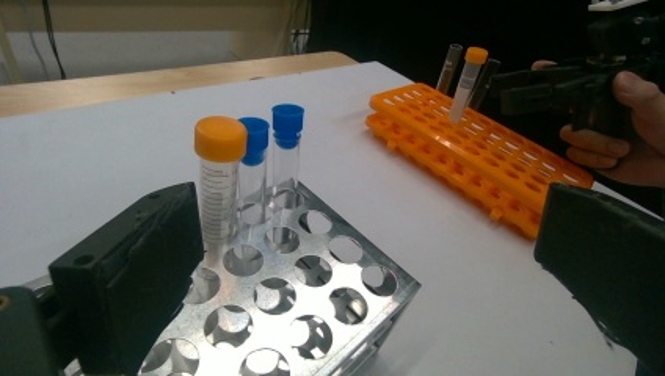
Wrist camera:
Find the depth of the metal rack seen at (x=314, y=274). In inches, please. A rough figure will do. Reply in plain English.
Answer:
From the viewpoint of this photo, the metal rack seen at (x=314, y=274) is 6 in away.
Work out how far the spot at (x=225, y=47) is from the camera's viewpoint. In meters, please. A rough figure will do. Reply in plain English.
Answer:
Relative to the camera, the spot at (x=225, y=47) sits at a depth of 2.14 m.
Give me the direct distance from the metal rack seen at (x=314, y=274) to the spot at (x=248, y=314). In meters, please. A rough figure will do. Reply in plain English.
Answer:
The distance separating the metal rack seen at (x=314, y=274) and the spot at (x=248, y=314) is roughly 0.04 m.
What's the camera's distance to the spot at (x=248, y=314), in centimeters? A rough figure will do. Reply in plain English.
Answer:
The distance between the lens and the spot at (x=248, y=314) is 14 cm.
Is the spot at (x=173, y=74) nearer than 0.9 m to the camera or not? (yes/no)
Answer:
yes
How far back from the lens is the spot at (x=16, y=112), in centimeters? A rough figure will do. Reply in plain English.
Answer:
Looking through the camera, the spot at (x=16, y=112) is about 35 cm away.
